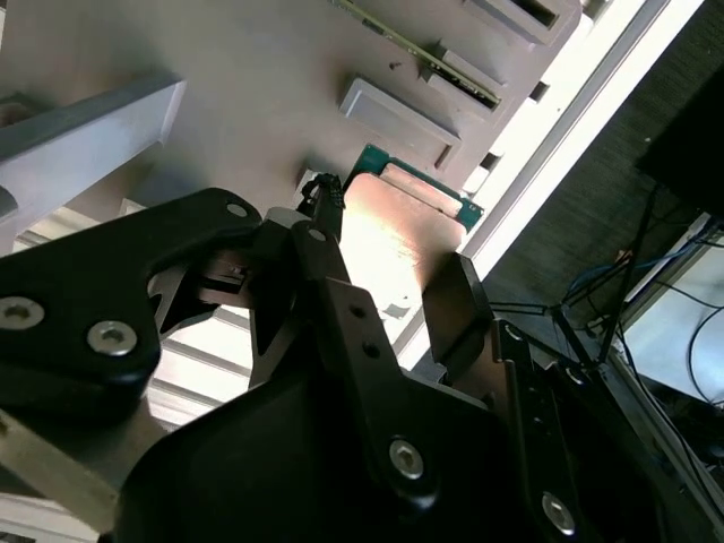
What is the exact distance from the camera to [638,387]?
108.3cm

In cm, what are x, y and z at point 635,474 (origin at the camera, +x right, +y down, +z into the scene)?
(5.6, 4.2, 9.1)

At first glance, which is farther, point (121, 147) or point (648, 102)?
point (648, 102)

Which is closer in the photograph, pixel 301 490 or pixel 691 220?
pixel 301 490

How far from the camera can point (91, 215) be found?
0.24 metres

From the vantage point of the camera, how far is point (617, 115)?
1.02 metres

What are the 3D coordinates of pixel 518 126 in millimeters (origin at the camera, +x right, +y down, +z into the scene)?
(79, -71, 224)

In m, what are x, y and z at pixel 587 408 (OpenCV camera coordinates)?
(0.053, 0.033, 0.103)

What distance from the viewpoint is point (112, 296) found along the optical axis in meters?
0.07

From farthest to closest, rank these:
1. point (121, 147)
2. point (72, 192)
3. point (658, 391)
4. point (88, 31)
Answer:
1. point (658, 391)
2. point (88, 31)
3. point (121, 147)
4. point (72, 192)

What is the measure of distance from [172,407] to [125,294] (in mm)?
290

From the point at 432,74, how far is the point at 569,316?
1232 mm

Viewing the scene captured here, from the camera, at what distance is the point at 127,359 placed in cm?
6.4

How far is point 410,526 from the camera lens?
0.06 meters

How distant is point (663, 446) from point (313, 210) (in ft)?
3.84

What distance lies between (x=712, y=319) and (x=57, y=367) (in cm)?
148.6

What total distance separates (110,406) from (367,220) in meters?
0.10

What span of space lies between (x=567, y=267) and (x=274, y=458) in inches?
52.05

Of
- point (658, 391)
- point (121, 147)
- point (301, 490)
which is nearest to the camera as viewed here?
point (301, 490)

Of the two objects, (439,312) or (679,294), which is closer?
(439,312)

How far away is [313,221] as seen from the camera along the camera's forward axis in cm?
12.3

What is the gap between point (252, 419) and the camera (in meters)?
0.07

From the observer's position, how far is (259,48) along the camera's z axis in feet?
0.65
